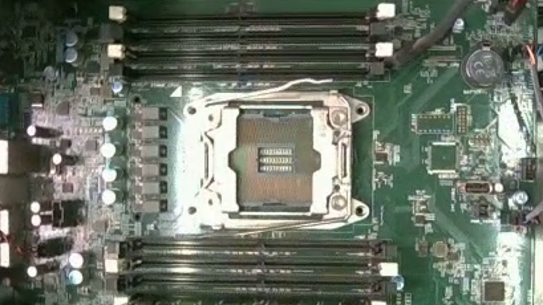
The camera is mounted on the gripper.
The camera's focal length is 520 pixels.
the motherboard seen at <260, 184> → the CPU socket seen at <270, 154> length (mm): 18
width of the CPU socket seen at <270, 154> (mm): 93
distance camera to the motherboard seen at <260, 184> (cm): 29.2
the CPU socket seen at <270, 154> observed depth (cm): 29.1
